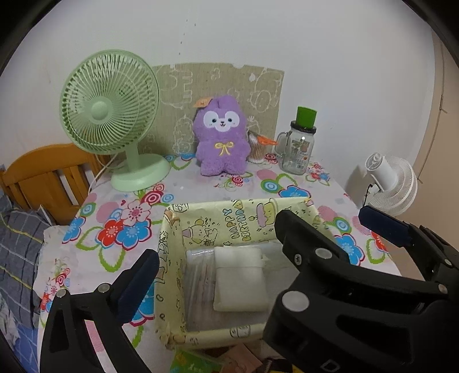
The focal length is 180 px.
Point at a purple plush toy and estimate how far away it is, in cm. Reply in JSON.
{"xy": [220, 138], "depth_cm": 40.3}
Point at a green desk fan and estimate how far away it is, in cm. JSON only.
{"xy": [114, 120], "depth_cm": 23.8}
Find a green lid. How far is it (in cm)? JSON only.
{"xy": [306, 117], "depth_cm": 38.0}
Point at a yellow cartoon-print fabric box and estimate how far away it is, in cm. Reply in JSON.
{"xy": [229, 221], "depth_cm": 22.7}
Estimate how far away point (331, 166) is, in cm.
65.3
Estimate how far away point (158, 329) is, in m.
0.098
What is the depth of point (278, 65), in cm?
39.2
